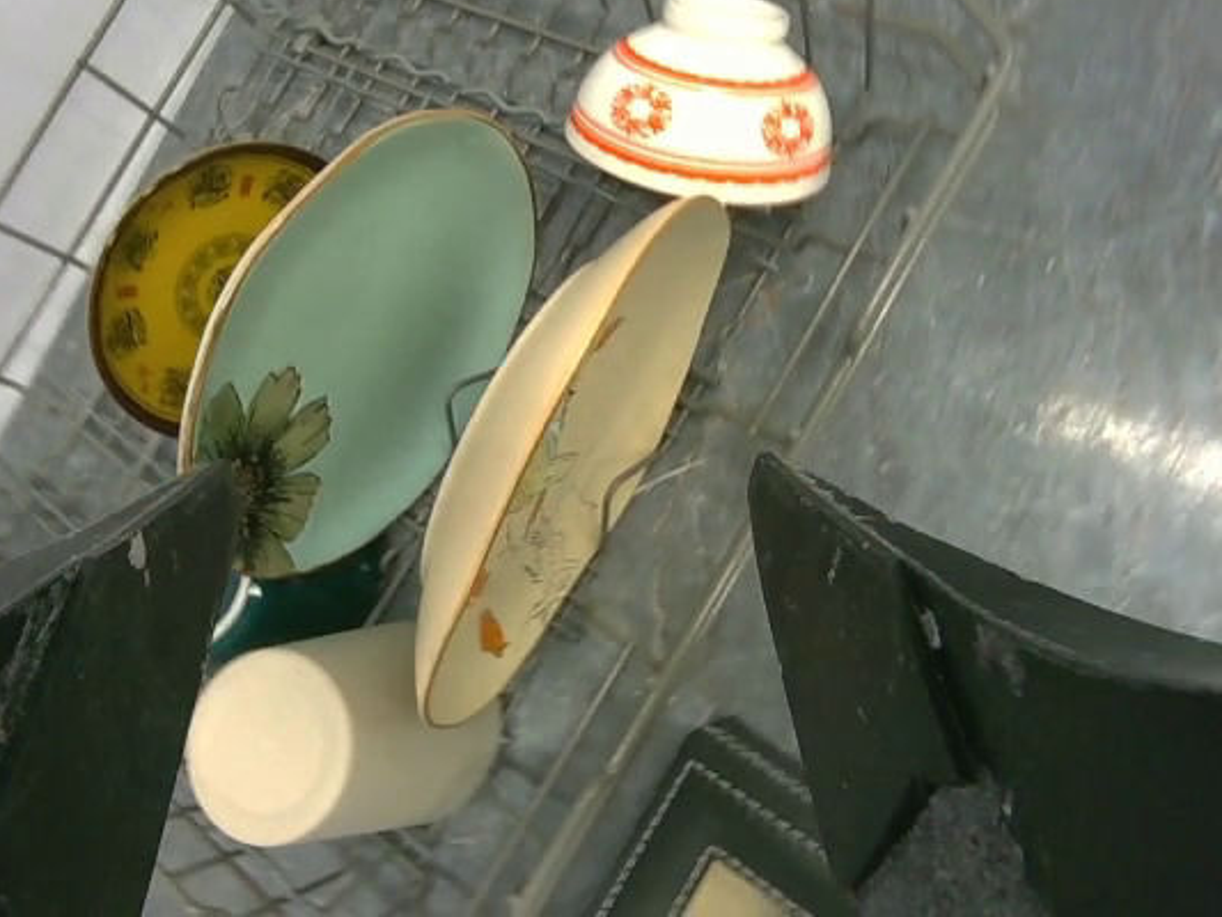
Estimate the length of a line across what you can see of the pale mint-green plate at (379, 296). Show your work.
True size ≈ 18.3 cm
Edges: (241, 548), (476, 115)
Size in the image = √((476 − 241)² + (548 − 115)²) = 493 px
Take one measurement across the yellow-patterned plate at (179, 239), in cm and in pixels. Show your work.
True size ≈ 12.8 cm
Edges: (111, 392), (248, 143)
Size in the image = √((248 − 111)² + (392 − 143)²) = 284 px
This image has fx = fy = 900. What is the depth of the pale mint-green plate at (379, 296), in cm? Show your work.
Distance from the camera = focal length × true size ÷ size in the image = 900 × 18.3 ÷ 493 = 33.4 cm
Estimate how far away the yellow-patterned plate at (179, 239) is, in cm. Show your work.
Distance from the camera = focal length × true size ÷ size in the image = 900 × 12.8 ÷ 284 = 40.6 cm
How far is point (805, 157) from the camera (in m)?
0.345
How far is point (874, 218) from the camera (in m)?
0.395
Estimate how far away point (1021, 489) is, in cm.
35.0
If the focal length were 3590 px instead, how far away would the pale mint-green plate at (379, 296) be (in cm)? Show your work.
Distance from the camera = focal length × true size ÷ size in the image = 3590 × 18.3 ÷ 493 = 133.3 cm
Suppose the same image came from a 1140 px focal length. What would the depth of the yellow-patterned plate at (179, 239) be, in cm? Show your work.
Distance from the camera = focal length × true size ÷ size in the image = 1140 × 12.8 ÷ 284 = 51.4 cm
